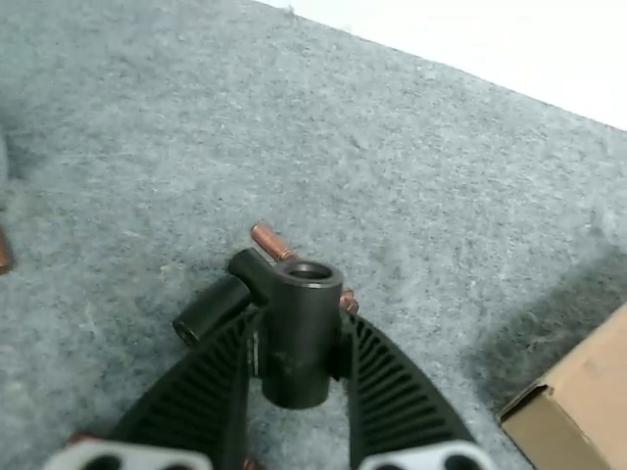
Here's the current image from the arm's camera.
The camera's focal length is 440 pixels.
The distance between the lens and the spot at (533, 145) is 34.8 cm.
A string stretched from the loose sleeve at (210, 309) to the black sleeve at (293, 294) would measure 9.8 cm.
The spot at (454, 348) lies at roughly 21.7 cm from the camera.
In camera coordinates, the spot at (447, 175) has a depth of 30.8 cm.
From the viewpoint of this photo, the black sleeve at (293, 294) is 11.3 cm away.
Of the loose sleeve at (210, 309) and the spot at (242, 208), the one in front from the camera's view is the loose sleeve at (210, 309).
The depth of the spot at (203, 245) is 23.7 cm.
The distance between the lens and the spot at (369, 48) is 41.9 cm.
